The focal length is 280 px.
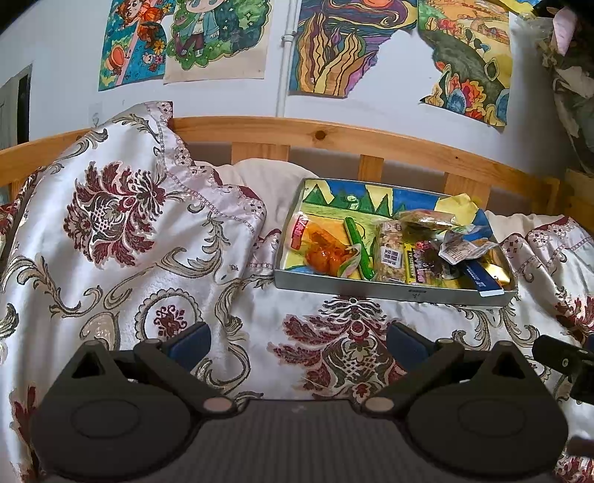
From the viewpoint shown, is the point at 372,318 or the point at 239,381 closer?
the point at 239,381

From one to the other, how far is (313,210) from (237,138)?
0.708ft

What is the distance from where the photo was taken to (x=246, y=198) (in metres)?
0.426

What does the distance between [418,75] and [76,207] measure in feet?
2.147

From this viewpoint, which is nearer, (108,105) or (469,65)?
(469,65)

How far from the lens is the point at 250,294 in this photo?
32.6 cm

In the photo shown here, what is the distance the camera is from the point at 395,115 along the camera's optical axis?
504mm

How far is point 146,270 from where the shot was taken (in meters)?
0.266

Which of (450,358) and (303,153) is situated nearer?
(450,358)

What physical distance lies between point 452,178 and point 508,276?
0.249 metres

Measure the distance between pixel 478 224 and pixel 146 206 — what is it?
54.7cm

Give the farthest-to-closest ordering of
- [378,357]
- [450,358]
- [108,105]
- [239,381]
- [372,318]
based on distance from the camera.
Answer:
[108,105] → [372,318] → [378,357] → [239,381] → [450,358]

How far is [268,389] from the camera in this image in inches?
8.38

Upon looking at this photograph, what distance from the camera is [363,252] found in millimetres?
379

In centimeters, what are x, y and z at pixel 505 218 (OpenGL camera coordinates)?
(42.0, 8.1, -44.4)

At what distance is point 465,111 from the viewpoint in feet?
1.549

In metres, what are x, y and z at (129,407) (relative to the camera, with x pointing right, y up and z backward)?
(-0.041, -0.036, -0.050)

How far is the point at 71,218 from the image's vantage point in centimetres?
23.1

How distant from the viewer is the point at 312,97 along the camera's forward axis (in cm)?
50.7

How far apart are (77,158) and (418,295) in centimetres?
48.2

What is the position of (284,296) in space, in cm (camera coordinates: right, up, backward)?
(-1.8, -4.6, -33.2)

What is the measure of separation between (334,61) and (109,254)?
54.0cm

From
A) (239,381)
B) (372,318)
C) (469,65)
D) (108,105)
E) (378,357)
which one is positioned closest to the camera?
(239,381)
